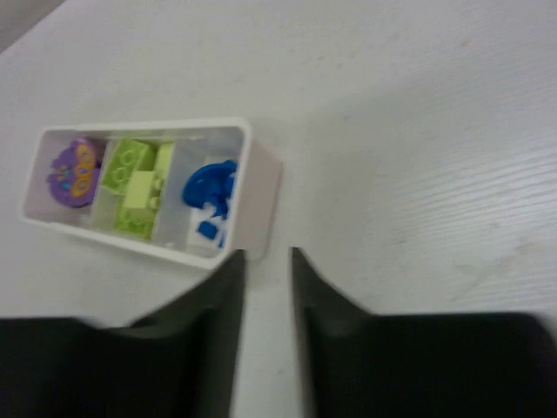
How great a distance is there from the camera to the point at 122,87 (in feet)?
1.306

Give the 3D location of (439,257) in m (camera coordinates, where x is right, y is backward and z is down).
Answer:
(0.096, -0.206, 0.028)

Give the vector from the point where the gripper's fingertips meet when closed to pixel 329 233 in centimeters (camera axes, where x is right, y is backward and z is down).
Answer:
(4.0, -9.3, -0.4)

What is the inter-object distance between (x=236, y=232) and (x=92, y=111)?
0.322 meters

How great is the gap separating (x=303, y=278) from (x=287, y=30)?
0.259 m

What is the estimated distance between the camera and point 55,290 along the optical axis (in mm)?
389

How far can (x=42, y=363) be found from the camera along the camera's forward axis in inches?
1.23

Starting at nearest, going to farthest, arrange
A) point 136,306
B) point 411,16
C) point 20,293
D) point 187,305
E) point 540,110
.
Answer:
1. point 187,305
2. point 540,110
3. point 411,16
4. point 136,306
5. point 20,293

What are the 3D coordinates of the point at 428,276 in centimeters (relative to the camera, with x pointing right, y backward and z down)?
(9.0, -20.7, 3.9)

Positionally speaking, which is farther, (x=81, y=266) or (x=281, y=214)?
(x=81, y=266)

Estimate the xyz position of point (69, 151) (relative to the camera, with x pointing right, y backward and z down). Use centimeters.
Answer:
(-20.6, -33.3, -5.9)

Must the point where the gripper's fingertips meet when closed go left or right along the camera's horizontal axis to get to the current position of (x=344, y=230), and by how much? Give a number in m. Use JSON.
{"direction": "right", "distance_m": 0.049}

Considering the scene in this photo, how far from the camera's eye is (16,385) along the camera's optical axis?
0.030m

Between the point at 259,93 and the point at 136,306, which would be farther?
the point at 136,306

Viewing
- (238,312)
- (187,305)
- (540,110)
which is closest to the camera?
(187,305)

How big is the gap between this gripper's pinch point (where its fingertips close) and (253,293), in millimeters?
123

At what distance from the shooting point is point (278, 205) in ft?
0.876

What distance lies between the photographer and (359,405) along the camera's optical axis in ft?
0.106

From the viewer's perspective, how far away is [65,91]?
461 millimetres

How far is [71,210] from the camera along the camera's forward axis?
0.376 meters

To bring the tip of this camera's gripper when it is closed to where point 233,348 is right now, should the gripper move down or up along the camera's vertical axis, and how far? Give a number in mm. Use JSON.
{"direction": "down", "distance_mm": 21}

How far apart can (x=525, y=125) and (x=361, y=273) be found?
13.0 centimetres

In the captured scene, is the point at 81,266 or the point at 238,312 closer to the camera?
the point at 238,312

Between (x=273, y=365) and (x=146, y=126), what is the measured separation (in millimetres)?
202

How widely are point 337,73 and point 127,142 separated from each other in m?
0.185

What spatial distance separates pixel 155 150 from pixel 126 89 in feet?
0.475

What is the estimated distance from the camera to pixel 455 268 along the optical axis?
201 mm
